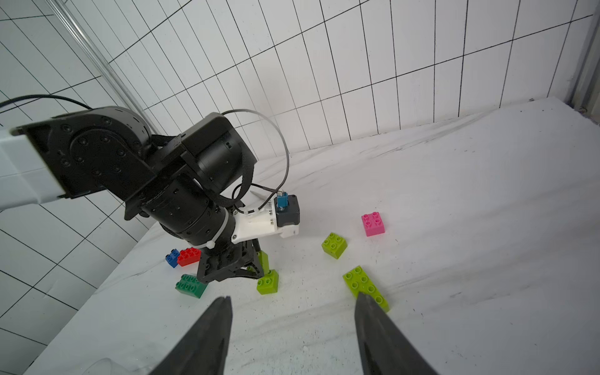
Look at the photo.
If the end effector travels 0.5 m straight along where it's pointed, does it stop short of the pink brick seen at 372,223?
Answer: no
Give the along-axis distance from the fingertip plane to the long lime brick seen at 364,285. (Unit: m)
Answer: 0.150 m
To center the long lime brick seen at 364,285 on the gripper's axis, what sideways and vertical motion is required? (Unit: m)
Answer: 0.103 m right, 0.165 m down
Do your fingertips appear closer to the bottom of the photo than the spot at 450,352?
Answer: no
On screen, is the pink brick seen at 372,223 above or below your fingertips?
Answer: above
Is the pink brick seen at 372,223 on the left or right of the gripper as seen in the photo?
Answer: right
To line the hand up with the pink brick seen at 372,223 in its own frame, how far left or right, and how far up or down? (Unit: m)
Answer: 0.141 m right, 0.133 m down
